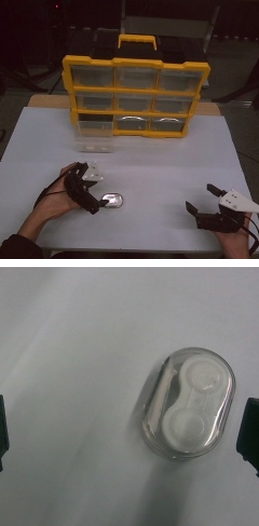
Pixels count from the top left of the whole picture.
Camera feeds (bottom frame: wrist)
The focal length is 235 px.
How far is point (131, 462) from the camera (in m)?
0.129
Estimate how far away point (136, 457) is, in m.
0.130
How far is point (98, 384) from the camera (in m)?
0.147
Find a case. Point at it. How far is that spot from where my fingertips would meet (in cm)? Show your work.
Where the fingertips would meet: at (121, 410), depth: about 11.2 cm
Case: at (187, 408), depth: about 11.9 cm
Forward = object depth - fingertip depth = 11.9 - 11.2 = 0.7 cm
Right of the fingertips: about 3.4 cm
Down from the fingertips: about 0.0 cm
Distance = sqrt(forward^2 + right^2 + down^2) = sqrt(0.7^2 + 3.4^2 + 0.0^2) = 3.5 cm
